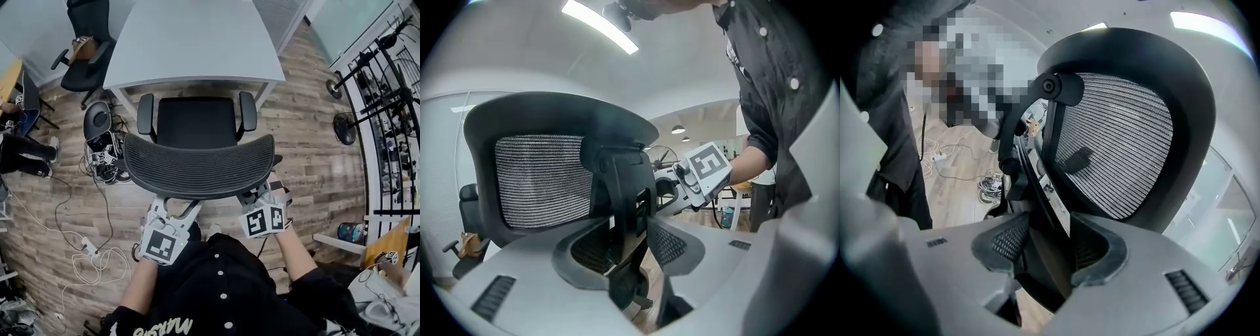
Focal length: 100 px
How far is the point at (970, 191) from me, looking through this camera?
92 cm.
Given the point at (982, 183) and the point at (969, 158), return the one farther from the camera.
The point at (969, 158).
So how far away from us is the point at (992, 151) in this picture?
162 cm.
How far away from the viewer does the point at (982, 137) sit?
174 cm.
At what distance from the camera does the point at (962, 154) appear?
119 cm.
